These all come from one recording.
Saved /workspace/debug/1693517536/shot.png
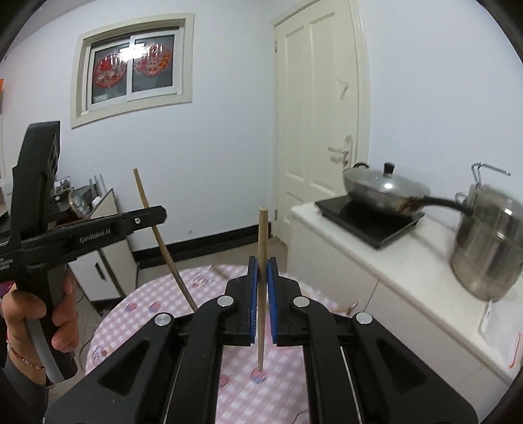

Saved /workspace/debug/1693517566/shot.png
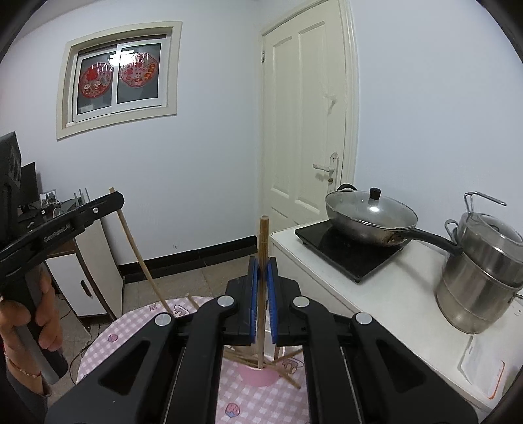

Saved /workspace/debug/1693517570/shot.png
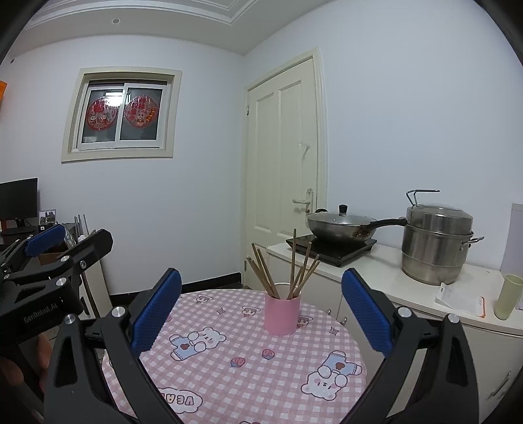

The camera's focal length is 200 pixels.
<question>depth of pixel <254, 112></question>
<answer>The scene depth at pixel <254, 112> is 1.733 metres.</answer>
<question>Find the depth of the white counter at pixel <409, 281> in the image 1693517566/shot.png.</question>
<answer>The range from the camera to the white counter at pixel <409, 281> in the image 1693517566/shot.png is 0.439 metres.</answer>
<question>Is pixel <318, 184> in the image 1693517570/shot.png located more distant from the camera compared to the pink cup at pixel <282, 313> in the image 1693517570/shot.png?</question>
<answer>Yep.</answer>
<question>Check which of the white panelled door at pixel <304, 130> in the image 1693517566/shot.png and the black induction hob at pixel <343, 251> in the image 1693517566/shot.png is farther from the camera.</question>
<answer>Of the two, the white panelled door at pixel <304, 130> in the image 1693517566/shot.png and the black induction hob at pixel <343, 251> in the image 1693517566/shot.png, the farther is the white panelled door.</answer>
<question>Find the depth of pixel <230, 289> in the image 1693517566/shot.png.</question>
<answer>Relative to the camera, pixel <230, 289> in the image 1693517566/shot.png sits at a depth of 0.091 metres.</answer>
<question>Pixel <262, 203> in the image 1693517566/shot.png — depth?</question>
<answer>The estimated depth of pixel <262, 203> in the image 1693517566/shot.png from the camera is 1.791 metres.</answer>
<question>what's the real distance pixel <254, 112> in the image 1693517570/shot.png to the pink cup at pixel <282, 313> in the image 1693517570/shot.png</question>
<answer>Pixel <254, 112> in the image 1693517570/shot.png and the pink cup at pixel <282, 313> in the image 1693517570/shot.png sit about 1.767 metres from each other.</answer>
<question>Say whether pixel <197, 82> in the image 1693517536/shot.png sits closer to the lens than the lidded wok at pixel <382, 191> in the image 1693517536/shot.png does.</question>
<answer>Nope.</answer>
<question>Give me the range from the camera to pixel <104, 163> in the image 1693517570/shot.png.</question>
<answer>The distance from the camera to pixel <104, 163> in the image 1693517570/shot.png comes out to 1.235 metres.</answer>
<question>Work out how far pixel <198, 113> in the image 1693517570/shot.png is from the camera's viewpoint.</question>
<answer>Relative to the camera, pixel <198, 113> in the image 1693517570/shot.png sits at a depth of 1.636 metres.</answer>
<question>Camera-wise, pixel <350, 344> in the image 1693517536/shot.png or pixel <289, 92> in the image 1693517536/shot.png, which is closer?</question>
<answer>Comparing pixel <350, 344> in the image 1693517536/shot.png with pixel <289, 92> in the image 1693517536/shot.png, the nearer to the camera is pixel <350, 344> in the image 1693517536/shot.png.</answer>
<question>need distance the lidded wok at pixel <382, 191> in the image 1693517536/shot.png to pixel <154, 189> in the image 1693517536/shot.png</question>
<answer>Taking depth into account, the lidded wok at pixel <382, 191> in the image 1693517536/shot.png and pixel <154, 189> in the image 1693517536/shot.png are 1.544 metres apart.</answer>
